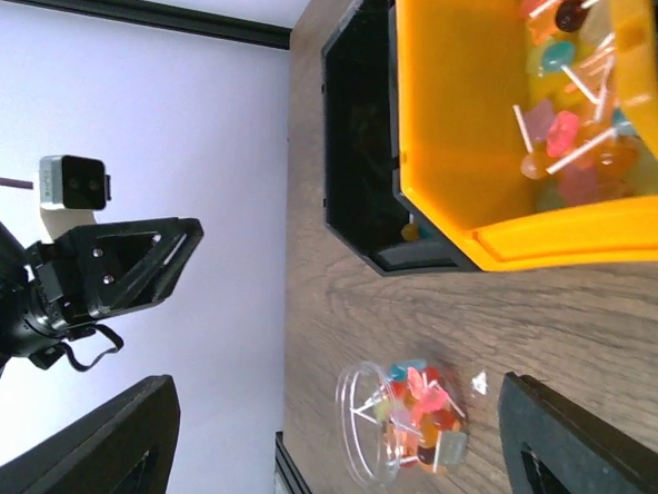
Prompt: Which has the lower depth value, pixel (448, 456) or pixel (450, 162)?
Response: Pixel (450, 162)

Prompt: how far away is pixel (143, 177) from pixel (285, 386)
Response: 42.1 cm

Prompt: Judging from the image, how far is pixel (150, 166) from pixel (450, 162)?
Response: 62.2 cm

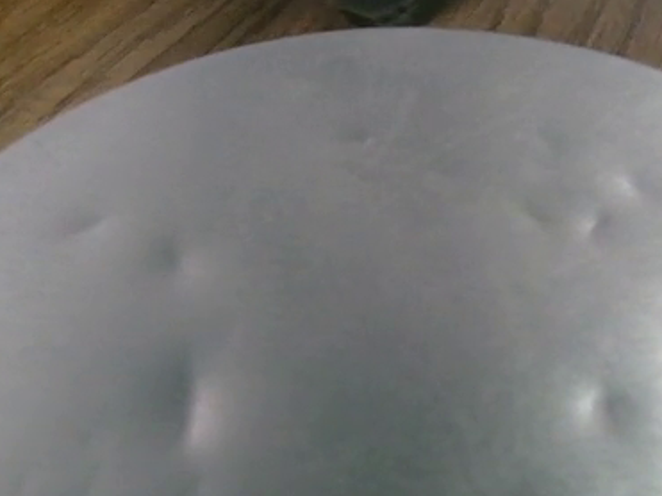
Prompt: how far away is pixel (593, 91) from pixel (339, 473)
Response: 4.1 cm

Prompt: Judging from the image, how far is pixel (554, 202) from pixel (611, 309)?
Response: 1.1 cm

